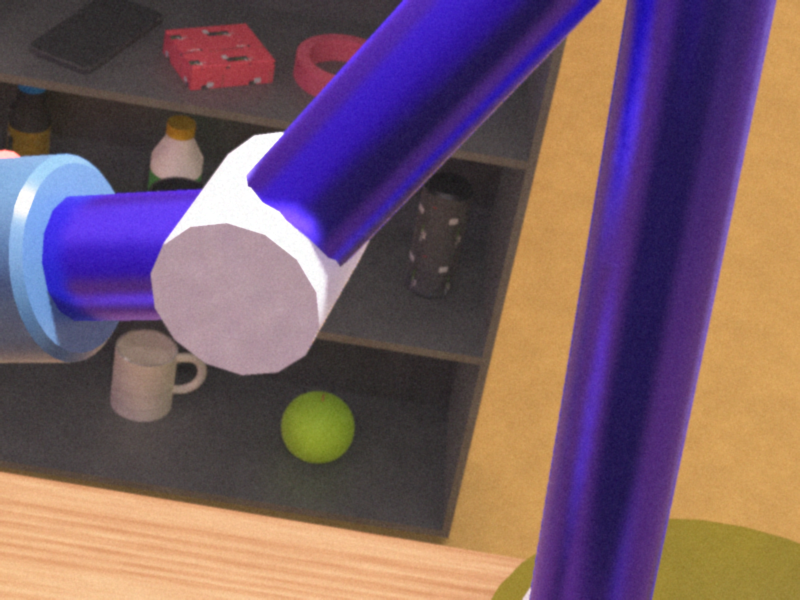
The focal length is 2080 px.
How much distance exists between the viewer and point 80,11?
2110 millimetres

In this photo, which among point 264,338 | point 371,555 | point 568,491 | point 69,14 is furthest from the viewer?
point 69,14

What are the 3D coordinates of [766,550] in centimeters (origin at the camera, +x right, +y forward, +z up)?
(18.9, 107.4, -12.9)

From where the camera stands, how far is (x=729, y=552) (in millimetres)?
1071

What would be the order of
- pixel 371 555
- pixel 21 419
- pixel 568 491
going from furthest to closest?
pixel 21 419, pixel 371 555, pixel 568 491

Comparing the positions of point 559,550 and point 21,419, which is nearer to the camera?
point 559,550

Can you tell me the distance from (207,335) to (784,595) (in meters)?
0.514

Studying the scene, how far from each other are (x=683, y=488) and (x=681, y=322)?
184.8 cm

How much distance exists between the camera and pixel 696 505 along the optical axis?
2.428 metres

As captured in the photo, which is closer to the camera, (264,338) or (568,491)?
(264,338)

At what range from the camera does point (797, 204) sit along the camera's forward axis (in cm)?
303.1

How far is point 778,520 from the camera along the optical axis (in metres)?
2.430

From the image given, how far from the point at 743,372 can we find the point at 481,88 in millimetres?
2118

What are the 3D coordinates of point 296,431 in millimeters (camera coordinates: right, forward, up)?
(-116, 2321, -147)

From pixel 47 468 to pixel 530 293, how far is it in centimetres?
74.1

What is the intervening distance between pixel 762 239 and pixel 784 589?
6.280 feet

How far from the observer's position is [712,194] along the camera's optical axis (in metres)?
0.607

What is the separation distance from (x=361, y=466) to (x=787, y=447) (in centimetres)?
54.8

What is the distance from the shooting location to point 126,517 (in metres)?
1.045

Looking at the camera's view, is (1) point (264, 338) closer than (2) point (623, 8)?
Yes

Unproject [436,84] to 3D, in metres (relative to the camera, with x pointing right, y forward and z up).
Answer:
(0.010, 0.590, 0.061)

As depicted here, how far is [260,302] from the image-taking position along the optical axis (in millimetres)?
624

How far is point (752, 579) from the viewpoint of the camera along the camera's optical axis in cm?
106.4
